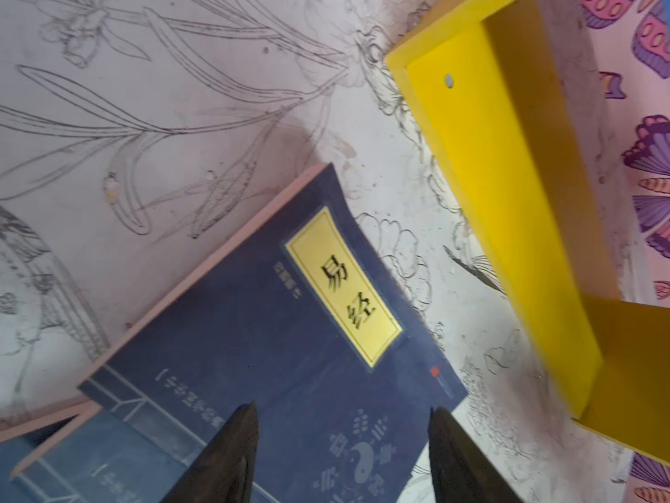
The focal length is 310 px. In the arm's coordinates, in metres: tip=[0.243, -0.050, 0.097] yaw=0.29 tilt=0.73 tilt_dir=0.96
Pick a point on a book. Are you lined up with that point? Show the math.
Book: at (290, 326)
Going straight down, the gripper lands at: (264, 362)
Offset right in the picture ~ 0.014 m
Offset up in the picture ~ 0.012 m
Picture right, in the arm's axes = (cos(yaw), sin(yaw)) = (cos(0.29), sin(0.29)) = (0.958, 0.286)
Picture up, in the arm's axes = (-sin(yaw), cos(yaw)) = (-0.286, 0.958)
Move = offset right * picture right + offset up * picture up = 0.014 * (0.958, 0.286) + 0.012 * (-0.286, 0.958) = (0.010, 0.015) m
Goal = tip + move = (0.243, -0.050) + (0.010, 0.015) = (0.253, -0.035) m
Length of the move = sqrt(0.010**2 + 0.015**2) = 0.018 m
Lined up (within 0.02 m)? 0.018 < 0.02, so yes
